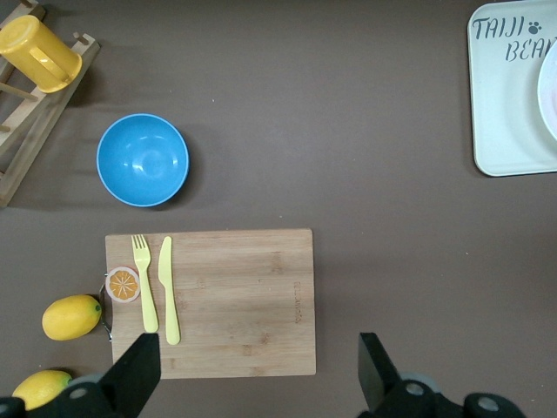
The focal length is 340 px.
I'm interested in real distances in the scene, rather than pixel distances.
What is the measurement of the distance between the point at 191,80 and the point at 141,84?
0.262 ft

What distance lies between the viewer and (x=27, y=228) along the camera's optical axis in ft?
1.788

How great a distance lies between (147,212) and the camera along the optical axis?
0.543m

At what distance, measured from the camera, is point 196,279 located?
53.5 cm

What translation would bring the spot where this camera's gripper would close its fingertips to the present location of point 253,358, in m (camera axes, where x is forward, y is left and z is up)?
(0.378, 0.034, -0.173)

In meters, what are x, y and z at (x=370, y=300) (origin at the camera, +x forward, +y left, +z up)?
(0.549, -0.145, -0.142)

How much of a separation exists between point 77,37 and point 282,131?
13.18 inches

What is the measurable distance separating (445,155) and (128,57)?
530 millimetres

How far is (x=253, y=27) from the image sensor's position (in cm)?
53.0

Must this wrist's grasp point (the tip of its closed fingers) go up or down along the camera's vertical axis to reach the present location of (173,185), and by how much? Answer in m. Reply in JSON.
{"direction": "up", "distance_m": 0.103}

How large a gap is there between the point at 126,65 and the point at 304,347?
1.749ft

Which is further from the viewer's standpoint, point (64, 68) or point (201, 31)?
point (201, 31)

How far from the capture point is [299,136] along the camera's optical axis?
0.538 metres

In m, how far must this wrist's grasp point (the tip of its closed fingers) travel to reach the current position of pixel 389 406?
0.080

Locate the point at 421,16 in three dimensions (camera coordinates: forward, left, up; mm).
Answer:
(529, -222, 310)

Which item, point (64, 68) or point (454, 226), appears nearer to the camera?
point (64, 68)

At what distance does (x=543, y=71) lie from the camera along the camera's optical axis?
0.532m

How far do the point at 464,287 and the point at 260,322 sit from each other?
337mm

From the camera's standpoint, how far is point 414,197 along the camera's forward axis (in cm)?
54.1

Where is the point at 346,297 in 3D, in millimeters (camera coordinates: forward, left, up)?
(549, -107, -138)

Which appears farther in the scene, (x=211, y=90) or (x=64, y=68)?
(x=211, y=90)

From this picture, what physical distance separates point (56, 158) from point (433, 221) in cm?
61.9

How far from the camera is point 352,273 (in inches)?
21.53

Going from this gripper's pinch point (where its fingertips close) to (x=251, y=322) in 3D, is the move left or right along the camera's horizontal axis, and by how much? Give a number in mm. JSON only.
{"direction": "left", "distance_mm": 38}

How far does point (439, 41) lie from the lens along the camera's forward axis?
20.89 inches
